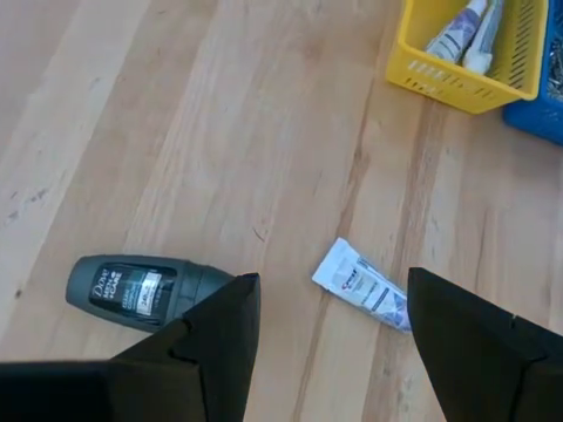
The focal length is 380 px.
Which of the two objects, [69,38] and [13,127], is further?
[69,38]

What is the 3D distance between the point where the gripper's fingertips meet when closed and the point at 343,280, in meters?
0.159

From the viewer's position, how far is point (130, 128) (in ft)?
0.904

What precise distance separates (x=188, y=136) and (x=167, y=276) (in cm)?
11.0

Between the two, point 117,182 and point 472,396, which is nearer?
point 472,396

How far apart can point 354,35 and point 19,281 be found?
312 mm

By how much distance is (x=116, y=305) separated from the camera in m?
0.219

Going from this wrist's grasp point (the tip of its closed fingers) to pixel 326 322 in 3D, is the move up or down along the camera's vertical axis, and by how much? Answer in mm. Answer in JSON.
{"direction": "down", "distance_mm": 58}

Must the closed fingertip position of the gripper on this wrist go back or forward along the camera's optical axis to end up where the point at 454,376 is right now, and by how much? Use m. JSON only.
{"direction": "back", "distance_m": 0.031}

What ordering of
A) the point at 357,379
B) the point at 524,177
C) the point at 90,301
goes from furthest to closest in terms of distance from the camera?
the point at 524,177 > the point at 357,379 > the point at 90,301

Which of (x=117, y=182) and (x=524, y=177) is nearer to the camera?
(x=117, y=182)

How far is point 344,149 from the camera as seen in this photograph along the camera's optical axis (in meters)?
0.299

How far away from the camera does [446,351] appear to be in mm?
81

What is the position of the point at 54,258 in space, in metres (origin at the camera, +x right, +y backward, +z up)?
(-0.145, -0.247, -0.030)

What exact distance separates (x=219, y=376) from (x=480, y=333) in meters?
0.049

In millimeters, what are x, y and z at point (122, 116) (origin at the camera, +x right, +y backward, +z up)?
(-114, -277, 68)

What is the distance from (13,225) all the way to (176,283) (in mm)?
120

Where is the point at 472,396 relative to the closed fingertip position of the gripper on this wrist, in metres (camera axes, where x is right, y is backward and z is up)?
(0.023, 0.037, -0.016)

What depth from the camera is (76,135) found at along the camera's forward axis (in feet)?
0.880

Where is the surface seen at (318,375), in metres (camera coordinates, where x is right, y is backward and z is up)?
(0.025, -0.255, -0.112)

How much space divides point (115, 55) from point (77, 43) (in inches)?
1.08

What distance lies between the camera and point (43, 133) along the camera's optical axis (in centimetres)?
26.5

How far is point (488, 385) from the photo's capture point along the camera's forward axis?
6.6cm

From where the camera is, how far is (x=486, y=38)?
31.8 centimetres

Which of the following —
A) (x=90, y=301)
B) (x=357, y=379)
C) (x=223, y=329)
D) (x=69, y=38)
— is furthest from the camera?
(x=69, y=38)

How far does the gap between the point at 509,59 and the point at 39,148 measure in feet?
1.200

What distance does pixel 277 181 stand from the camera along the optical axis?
28.4 cm
